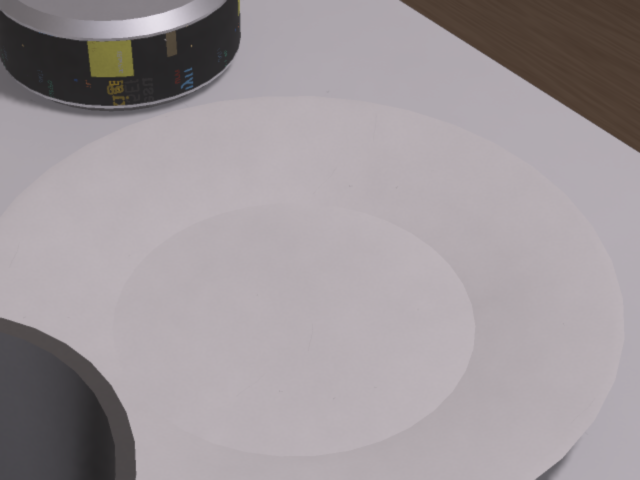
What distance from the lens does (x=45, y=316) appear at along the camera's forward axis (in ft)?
1.174

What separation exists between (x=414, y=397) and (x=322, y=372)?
0.025 m

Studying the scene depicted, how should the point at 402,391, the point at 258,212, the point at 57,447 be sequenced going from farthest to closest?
the point at 258,212 > the point at 402,391 > the point at 57,447

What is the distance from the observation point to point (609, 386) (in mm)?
334

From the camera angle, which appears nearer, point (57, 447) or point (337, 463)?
point (57, 447)

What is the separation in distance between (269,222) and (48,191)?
6.5 cm

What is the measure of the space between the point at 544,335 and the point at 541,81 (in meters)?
1.695

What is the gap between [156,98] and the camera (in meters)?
0.445

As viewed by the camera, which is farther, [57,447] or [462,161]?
[462,161]

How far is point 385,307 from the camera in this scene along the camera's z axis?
0.373 metres

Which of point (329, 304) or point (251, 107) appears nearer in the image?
point (329, 304)

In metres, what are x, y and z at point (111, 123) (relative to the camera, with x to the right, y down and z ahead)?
(-0.069, -0.039, 0.444)

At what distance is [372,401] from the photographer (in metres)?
0.346

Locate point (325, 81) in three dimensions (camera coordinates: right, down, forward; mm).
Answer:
(2, -55, 465)

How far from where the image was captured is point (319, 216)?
0.403m

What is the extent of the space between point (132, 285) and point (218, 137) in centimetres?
6.2

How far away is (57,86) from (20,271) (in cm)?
9.5

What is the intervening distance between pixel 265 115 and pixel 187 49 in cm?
3.9

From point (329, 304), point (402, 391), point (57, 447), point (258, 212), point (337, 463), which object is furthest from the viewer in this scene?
point (258, 212)

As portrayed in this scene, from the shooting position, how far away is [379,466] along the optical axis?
32.4cm

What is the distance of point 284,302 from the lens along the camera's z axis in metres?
0.374

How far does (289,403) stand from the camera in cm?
34.5

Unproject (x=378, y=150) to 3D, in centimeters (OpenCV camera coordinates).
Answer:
(1.8, -2.8, 41.4)
